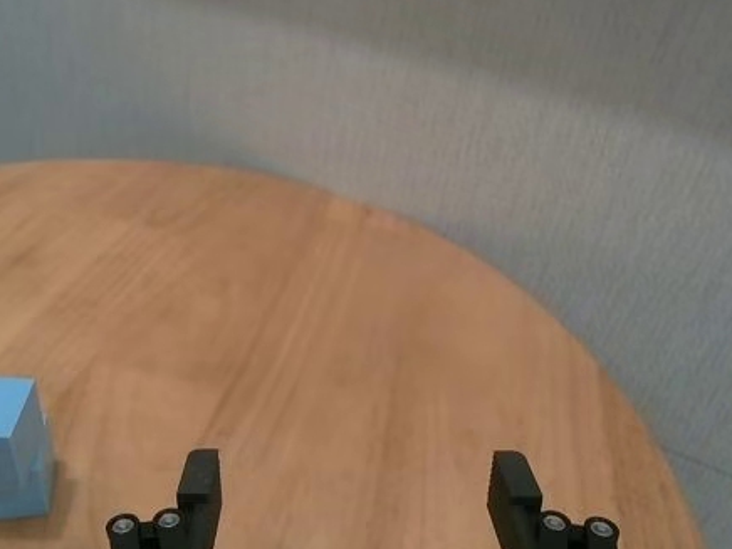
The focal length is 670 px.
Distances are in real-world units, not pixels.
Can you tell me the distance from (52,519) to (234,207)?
0.922 ft

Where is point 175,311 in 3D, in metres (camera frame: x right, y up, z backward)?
(-0.113, -0.022, -0.386)

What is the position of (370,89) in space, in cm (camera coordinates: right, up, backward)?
(0.2, 13.3, -48.5)

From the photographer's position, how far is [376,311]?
1.355 feet

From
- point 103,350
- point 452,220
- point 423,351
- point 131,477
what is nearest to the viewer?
point 131,477

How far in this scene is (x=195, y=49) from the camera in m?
0.53

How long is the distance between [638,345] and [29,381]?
0.40 meters

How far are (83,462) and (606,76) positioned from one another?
1.190 ft

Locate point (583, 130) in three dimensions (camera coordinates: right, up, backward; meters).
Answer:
(0.137, 0.091, -0.434)

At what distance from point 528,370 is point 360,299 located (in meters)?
0.11

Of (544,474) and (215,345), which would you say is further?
(215,345)

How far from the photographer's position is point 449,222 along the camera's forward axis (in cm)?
50.7

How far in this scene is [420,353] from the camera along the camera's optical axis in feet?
1.26

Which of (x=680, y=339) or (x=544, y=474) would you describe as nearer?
(x=544, y=474)

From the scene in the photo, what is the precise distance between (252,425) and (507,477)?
0.610 ft

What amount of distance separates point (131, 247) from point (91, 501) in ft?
0.67

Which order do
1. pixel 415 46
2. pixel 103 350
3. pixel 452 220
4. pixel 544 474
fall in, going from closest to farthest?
pixel 544 474
pixel 103 350
pixel 415 46
pixel 452 220

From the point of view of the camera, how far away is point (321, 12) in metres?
0.47

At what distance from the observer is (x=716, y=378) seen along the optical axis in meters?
0.47

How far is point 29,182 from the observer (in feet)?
1.60

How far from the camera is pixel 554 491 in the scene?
1.029ft

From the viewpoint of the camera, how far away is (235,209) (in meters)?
0.49

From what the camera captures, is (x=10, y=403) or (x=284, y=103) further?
(x=284, y=103)
